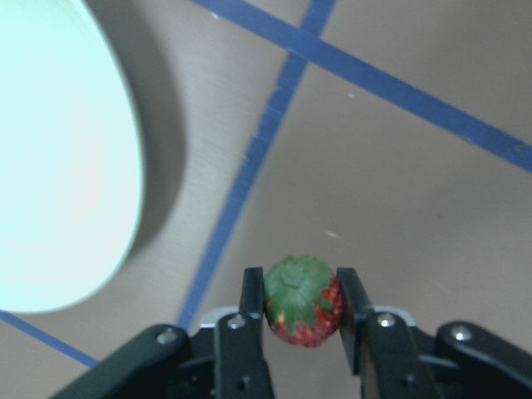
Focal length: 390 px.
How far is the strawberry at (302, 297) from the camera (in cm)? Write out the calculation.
Actual size ≈ 3.0 cm
Opposite edges: (301, 257), (305, 346)
Size in the image = √((305 − 301)² + (346 − 257)²) = 89 px
Distance = focal length × actual size / size in the image = 390 × 3.0 / 89 = 13.1 cm
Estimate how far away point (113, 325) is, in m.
0.24
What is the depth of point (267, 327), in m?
0.22
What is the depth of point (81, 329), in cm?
24.9
